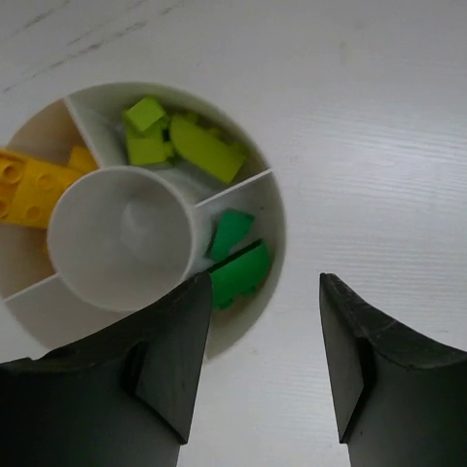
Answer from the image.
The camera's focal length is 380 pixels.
(1) Turn this picture upside down. Is the yellow lego at (x=17, y=189) then on the left or right of the small green lego at (x=222, y=160)?
a. left
b. right
Solution: b.
(2) Tap the small green lego at (x=222, y=160) on its side farthest from the yellow lego at (x=17, y=189). Does it scoot left or right as the camera sees it?
a. left
b. right
Solution: a.
